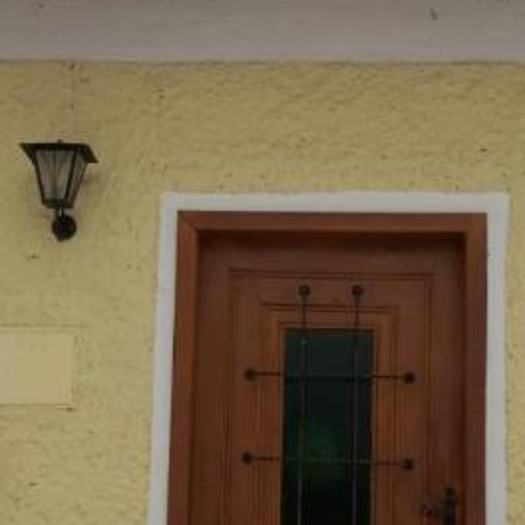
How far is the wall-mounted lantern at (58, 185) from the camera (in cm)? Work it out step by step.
Edge pixels: (34, 141), (69, 241)
Real span: about 38.4 cm
Span in pixels = sqrt((69 - 34)^2 + (241 - 141)^2) = 106 px
Focal length: about 1370 px
Distance from the camera = focal length * real span / span in pixels = 1370 * 38.4 / 106 = 496.3 cm
